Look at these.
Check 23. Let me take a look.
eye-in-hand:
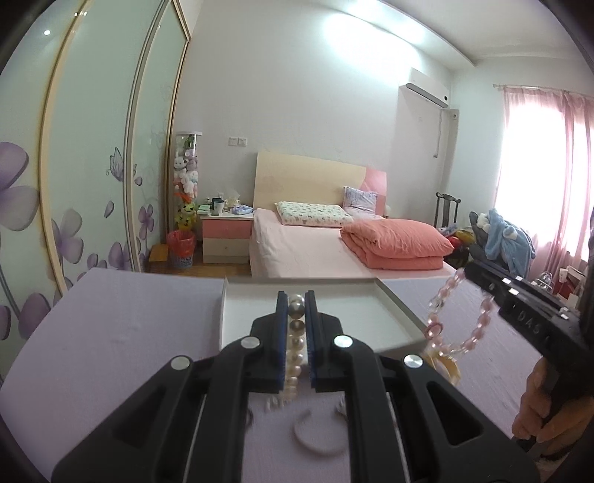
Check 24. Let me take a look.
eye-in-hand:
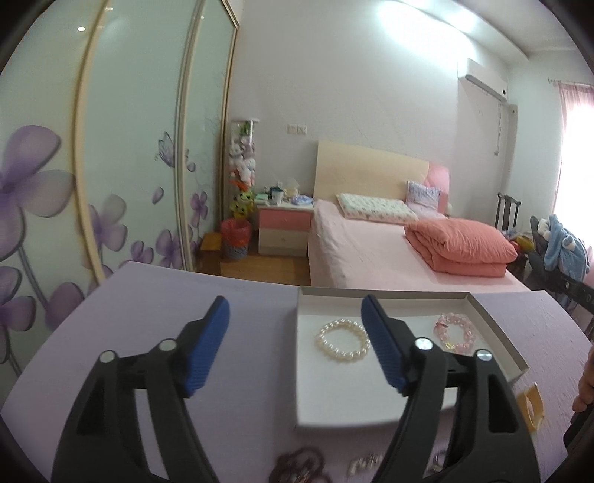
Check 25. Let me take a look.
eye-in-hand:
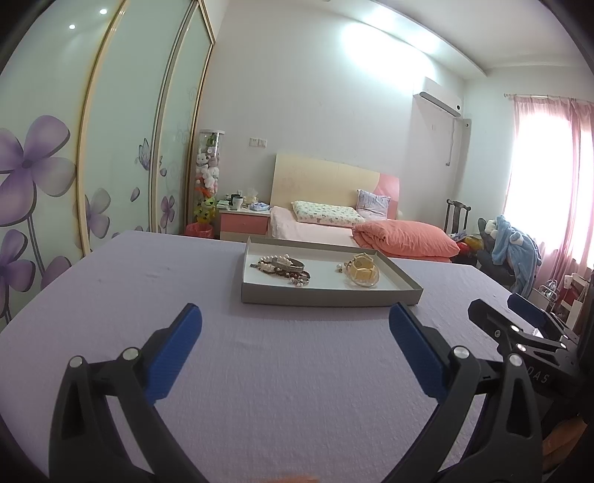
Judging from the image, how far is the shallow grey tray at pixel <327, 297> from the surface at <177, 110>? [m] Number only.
1.84
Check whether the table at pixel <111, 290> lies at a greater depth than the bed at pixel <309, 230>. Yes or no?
no
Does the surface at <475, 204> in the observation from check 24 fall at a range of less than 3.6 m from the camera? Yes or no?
yes
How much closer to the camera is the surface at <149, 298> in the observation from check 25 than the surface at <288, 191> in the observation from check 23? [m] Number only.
1.93
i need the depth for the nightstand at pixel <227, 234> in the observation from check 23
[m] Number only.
1.93
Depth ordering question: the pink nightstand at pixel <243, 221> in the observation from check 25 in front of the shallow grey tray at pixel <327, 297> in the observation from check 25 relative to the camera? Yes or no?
no
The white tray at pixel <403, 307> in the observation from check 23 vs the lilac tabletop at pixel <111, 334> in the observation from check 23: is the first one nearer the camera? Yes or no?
no
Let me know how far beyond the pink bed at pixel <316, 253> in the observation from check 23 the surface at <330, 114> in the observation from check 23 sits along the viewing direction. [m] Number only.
0.67
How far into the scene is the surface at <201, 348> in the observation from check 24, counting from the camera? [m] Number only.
0.08
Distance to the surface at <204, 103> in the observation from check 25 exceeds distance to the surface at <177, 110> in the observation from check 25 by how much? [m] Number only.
0.48
